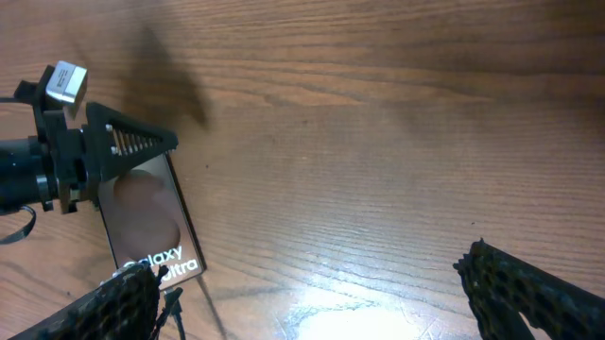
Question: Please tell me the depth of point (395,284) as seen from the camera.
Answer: 264 millimetres

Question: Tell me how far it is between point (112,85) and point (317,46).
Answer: 285 millimetres

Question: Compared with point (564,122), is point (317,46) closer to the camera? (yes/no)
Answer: no

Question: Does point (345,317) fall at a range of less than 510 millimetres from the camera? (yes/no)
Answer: yes

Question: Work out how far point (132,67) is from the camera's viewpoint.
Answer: 396 millimetres

